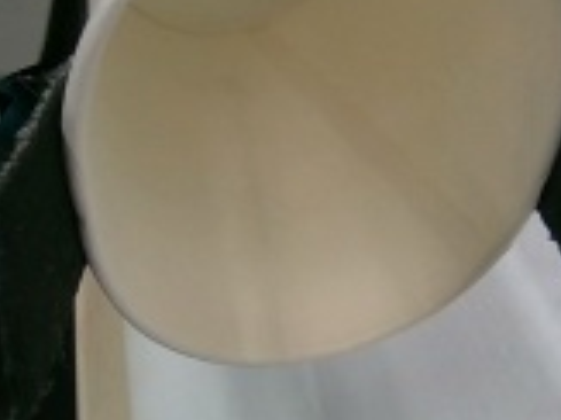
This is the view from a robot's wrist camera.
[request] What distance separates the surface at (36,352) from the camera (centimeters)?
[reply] 8.3 centimeters
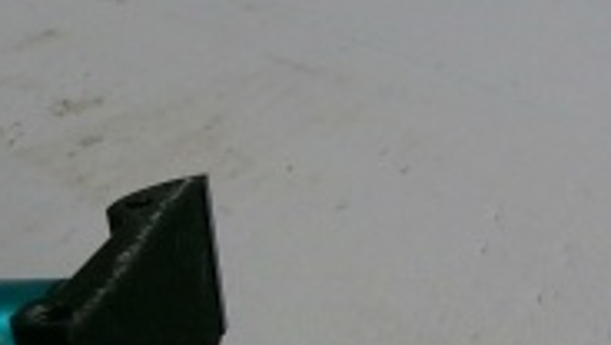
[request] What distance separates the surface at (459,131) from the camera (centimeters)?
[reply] 30.0 centimeters
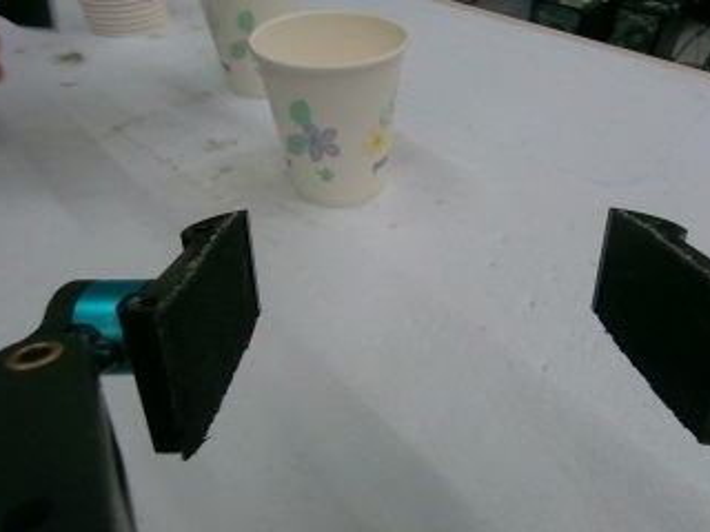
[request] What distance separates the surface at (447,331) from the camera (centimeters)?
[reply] 19.8 centimeters
